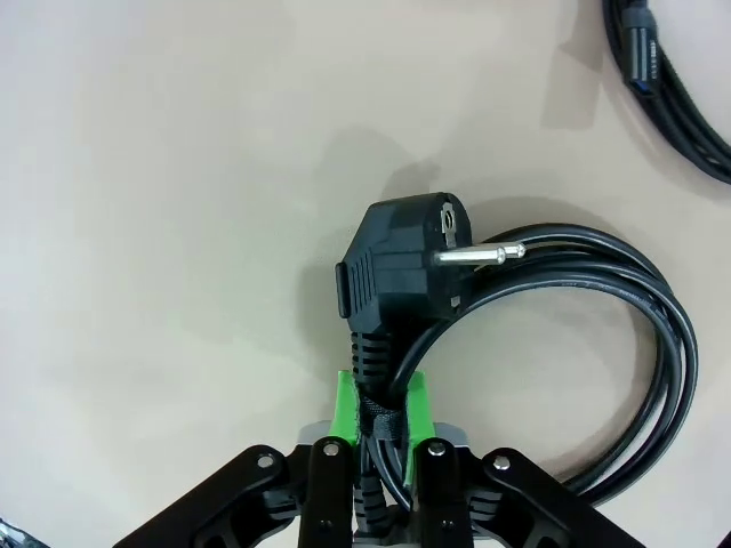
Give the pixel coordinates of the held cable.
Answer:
(676,343)

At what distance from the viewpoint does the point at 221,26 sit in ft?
0.423

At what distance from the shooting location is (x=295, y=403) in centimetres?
17.3

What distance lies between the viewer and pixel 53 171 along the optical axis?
14.6 centimetres

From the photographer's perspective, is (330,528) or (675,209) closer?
(330,528)

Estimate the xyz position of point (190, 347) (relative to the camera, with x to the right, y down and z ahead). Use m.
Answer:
(-0.076, 0.028, 0.168)

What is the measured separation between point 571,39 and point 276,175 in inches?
4.93

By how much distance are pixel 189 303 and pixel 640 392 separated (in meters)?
0.213

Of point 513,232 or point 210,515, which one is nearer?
point 210,515

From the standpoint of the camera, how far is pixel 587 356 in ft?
0.532

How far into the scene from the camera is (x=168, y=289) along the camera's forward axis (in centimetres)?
16.0

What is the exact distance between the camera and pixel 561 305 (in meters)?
0.156

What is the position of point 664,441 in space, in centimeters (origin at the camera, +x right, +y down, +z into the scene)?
(14.0, 7.5, 14.8)

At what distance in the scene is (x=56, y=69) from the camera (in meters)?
0.132

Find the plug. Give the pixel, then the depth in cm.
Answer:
[400, 268], 11.1 cm

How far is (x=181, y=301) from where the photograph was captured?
16.2 centimetres

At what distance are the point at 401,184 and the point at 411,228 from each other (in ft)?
0.136

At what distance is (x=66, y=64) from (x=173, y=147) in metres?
0.076

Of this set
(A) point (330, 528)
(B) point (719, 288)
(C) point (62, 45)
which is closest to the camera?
(A) point (330, 528)
